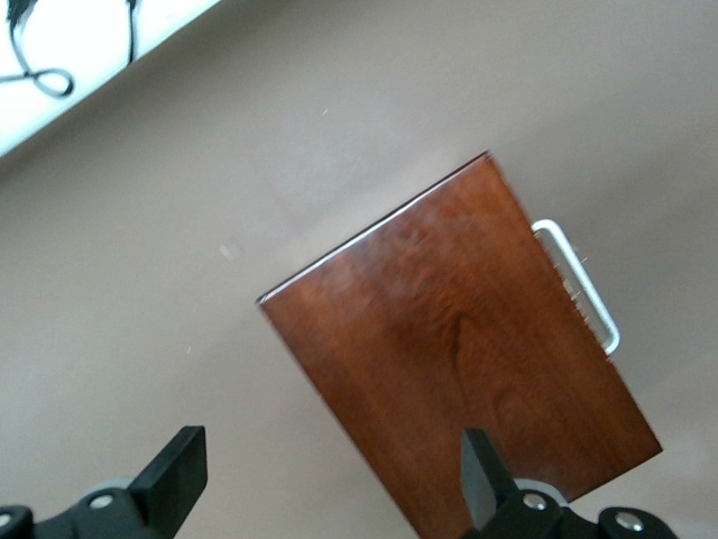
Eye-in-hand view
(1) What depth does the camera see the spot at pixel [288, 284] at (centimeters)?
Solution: It's about 41.1 cm away.
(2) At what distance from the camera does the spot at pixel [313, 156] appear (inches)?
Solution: 23.6 in.
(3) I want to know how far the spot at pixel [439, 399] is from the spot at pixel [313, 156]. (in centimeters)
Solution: Estimated: 36.3 cm.
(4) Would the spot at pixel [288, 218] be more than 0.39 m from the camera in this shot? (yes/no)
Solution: yes
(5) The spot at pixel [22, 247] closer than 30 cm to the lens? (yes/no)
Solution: no
